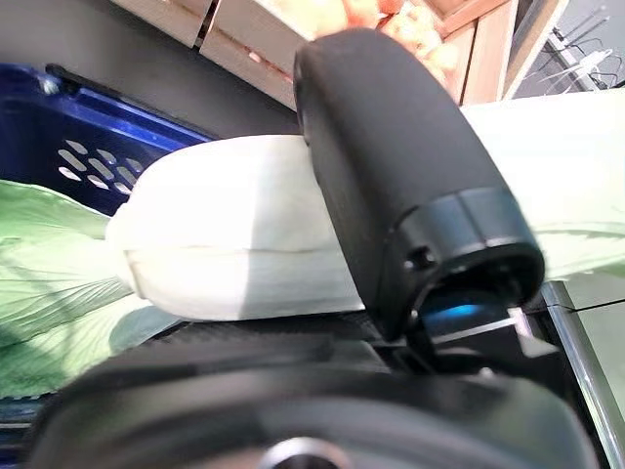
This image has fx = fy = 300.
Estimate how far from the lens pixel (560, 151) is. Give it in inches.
3.9

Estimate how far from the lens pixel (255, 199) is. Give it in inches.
3.6

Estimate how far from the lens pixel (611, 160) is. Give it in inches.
3.9

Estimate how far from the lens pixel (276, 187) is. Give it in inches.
3.6

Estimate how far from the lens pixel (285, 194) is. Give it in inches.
3.6

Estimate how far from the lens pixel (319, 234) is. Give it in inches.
3.5

